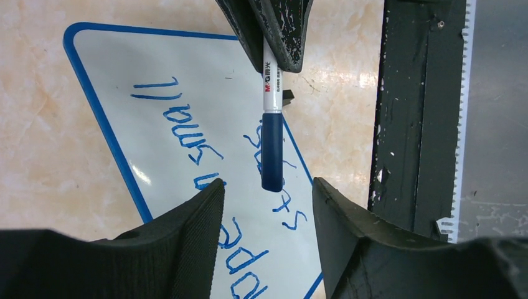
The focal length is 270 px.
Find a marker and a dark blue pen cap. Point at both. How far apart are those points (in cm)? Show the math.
Marker: pixel (272, 76), depth ≈ 13.7 cm
Dark blue pen cap: pixel (272, 118), depth ≈ 13.9 cm
Gap across the image ≈ 2.1 cm
Depth gap = 13.9 - 13.7 = 0.2 cm
Straight-line distance = sqrt(gap across the image^2 + depth gap^2) = sqrt(2.1^2 + 0.2^2) = 2.1 cm
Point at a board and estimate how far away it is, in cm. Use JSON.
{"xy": [171, 82], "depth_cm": 23.8}
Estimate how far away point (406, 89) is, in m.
0.38
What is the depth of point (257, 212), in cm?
26.2
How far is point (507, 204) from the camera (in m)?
0.38
